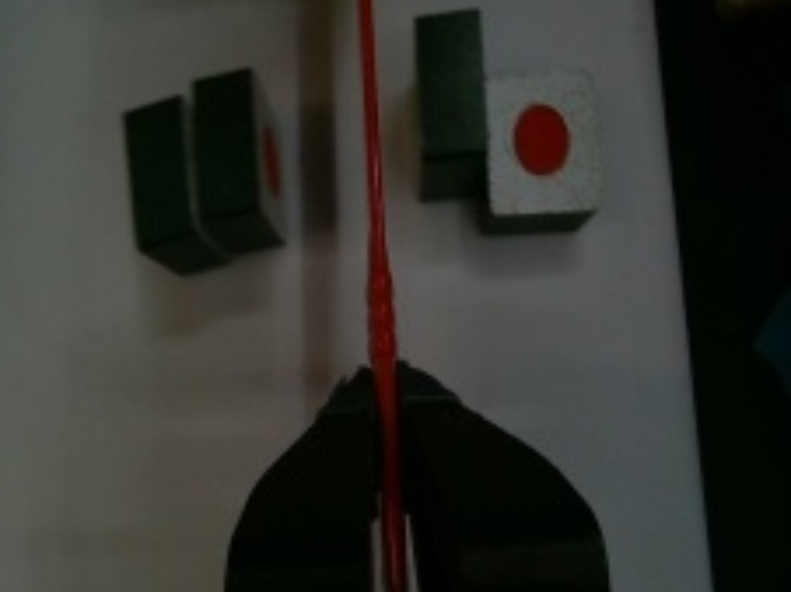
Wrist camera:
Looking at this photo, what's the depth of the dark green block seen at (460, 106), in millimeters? Approximately 182 mm
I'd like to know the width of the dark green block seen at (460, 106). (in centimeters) Approximately 2.1 cm
